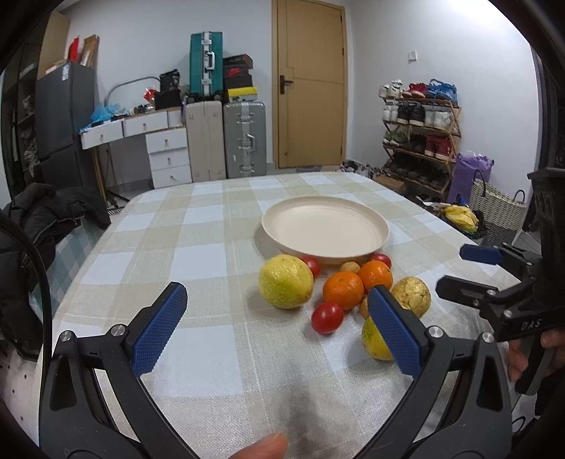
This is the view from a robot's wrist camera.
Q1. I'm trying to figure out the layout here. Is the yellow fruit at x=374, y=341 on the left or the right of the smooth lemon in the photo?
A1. right

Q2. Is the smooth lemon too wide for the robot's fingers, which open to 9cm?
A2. no

